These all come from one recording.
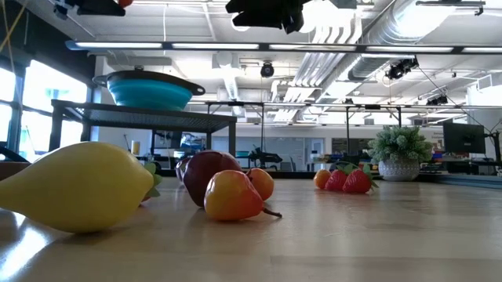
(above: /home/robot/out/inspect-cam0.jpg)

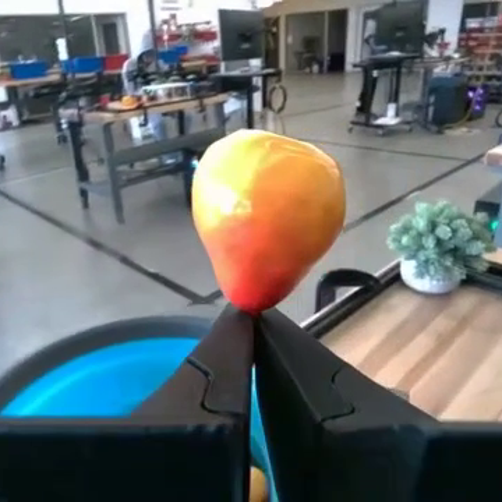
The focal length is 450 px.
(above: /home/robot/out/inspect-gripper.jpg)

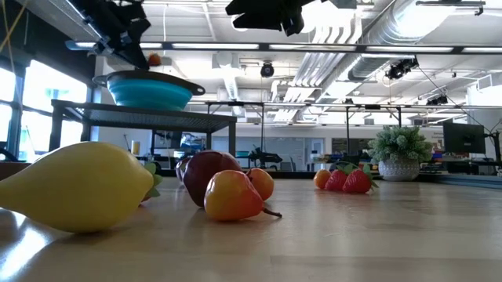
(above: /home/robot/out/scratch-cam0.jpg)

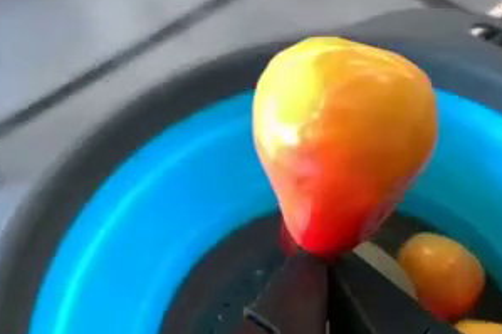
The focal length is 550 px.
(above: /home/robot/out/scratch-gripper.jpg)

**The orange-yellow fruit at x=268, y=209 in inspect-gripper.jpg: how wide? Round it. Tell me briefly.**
Around 3 centimeters across.

